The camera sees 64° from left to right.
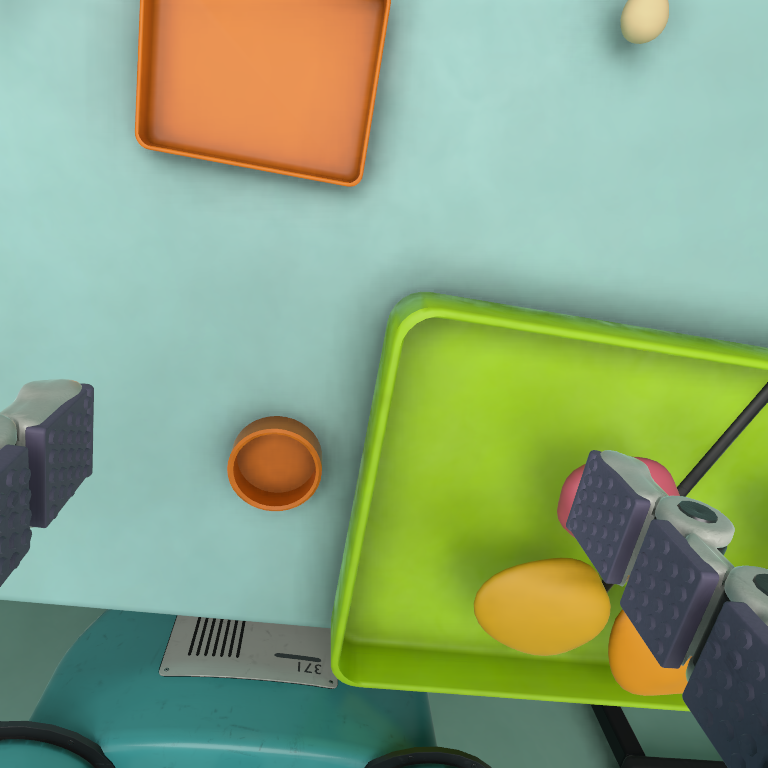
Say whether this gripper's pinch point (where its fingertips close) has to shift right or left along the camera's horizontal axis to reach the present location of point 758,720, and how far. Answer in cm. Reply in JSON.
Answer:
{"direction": "right", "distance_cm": 6.4}

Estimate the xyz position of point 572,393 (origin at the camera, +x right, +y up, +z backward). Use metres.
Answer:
(0.166, -0.008, -0.544)

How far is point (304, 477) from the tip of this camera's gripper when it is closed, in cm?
42.0

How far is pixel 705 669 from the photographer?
0.342ft

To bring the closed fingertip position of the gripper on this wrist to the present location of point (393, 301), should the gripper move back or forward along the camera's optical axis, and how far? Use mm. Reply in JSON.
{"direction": "forward", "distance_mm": 361}

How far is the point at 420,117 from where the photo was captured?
0.461 meters

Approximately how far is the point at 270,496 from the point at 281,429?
0.076 m

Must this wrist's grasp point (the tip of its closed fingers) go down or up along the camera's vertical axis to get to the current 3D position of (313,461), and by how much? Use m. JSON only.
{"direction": "down", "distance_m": 0.051}

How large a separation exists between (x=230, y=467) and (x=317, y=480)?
0.074 m

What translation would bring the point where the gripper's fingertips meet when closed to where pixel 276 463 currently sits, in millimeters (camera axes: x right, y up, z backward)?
(-87, -53, -403)

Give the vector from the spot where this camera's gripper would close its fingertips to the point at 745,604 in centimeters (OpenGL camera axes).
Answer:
(6.8, -1.8, 4.6)

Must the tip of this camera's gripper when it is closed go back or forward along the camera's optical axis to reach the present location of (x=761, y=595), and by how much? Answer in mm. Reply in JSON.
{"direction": "back", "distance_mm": 45}

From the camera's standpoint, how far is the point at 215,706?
57.7 cm

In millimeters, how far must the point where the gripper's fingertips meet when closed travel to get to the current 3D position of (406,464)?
413

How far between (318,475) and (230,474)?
0.074 m

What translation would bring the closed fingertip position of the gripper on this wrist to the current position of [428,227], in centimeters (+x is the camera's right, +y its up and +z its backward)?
(4.4, 14.2, -34.2)

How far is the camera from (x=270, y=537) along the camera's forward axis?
0.582m

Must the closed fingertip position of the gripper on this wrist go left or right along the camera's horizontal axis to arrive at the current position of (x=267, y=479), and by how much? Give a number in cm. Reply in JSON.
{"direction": "left", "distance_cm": 9.6}

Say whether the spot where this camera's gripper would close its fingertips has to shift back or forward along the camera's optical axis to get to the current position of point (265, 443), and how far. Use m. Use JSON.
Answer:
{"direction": "forward", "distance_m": 0.395}

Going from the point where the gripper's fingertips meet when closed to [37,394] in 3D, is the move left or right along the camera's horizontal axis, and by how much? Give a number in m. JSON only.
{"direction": "left", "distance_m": 0.061}
